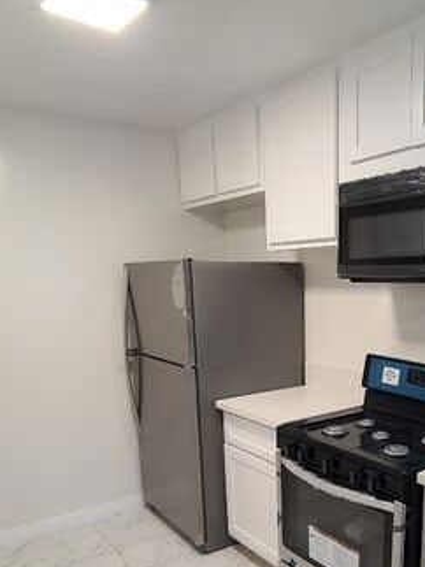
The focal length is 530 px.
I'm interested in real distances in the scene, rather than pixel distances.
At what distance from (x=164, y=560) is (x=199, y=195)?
2.12 m

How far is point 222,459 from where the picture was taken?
2748 millimetres

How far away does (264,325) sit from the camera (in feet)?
9.45

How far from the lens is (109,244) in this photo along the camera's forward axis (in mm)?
3456

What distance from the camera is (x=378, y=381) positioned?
7.66ft

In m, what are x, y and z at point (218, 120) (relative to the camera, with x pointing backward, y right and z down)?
(-3.21, 0.07, -0.84)

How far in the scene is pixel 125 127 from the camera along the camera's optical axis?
354 cm

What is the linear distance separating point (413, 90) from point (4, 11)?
1.42 meters

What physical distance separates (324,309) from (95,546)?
6.12 ft

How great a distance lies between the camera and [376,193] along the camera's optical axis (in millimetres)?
2103

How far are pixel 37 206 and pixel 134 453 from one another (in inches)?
61.3

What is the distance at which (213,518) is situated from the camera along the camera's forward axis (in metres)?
2.72

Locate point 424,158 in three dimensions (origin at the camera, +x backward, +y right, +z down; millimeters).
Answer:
(-1965, 769, -432)

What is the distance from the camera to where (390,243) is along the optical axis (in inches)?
80.2

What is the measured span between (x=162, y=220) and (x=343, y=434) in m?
2.04

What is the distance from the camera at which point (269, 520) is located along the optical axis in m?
2.35

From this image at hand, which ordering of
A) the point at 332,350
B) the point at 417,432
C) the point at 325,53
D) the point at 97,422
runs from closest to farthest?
1. the point at 417,432
2. the point at 325,53
3. the point at 332,350
4. the point at 97,422

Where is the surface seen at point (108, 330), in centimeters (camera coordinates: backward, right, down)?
(-343, -61, 33)

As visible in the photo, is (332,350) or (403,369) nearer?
(403,369)

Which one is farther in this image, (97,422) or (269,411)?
(97,422)

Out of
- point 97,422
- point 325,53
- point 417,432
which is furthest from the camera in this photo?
point 97,422

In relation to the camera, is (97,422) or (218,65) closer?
(218,65)

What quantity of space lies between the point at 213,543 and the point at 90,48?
2.34 metres
